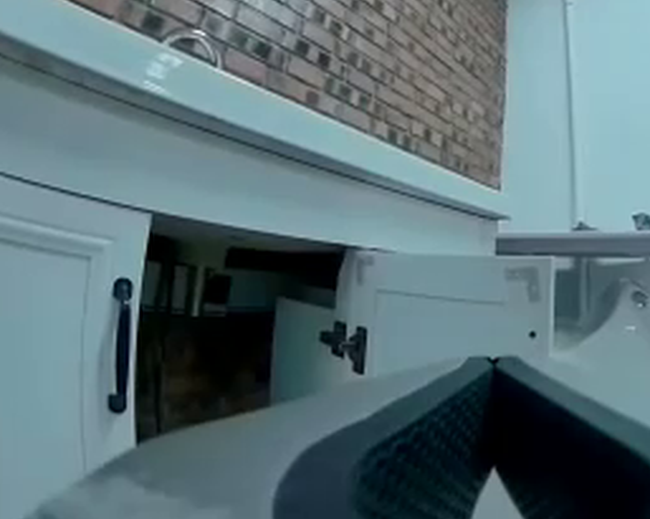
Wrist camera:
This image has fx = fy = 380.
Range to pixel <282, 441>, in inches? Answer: Maybe 3 in.
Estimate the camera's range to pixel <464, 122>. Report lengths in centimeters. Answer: The depth is 140 cm.
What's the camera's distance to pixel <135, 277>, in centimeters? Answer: Maybe 39 cm.
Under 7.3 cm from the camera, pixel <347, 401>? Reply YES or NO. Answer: NO
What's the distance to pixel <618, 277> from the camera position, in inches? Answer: Close to 38 in.
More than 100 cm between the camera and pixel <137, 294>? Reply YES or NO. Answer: NO
